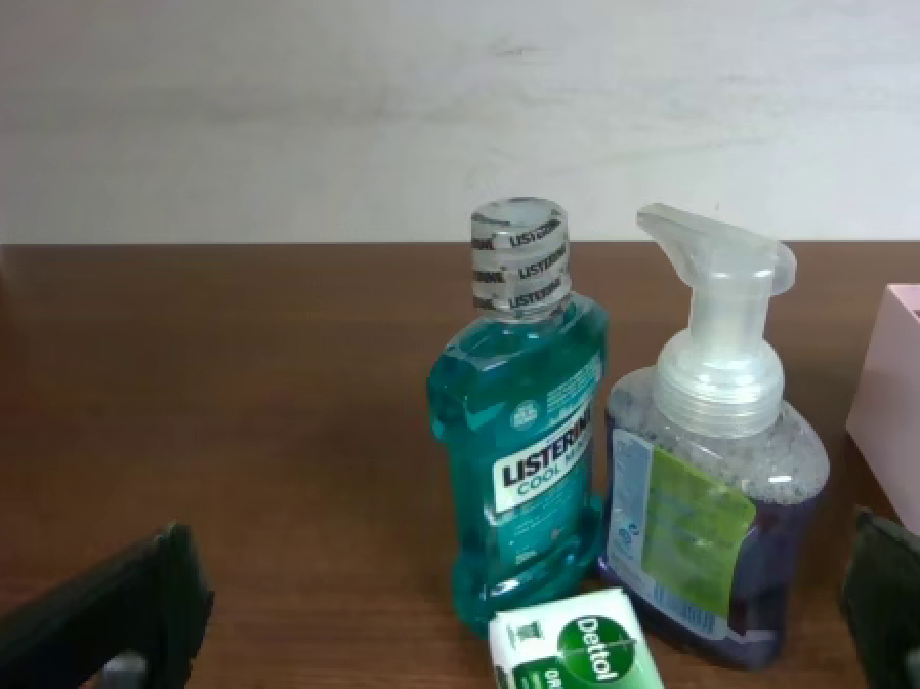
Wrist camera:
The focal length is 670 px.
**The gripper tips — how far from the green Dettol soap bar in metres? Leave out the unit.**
0.164

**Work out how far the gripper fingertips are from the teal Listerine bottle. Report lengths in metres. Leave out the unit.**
0.130

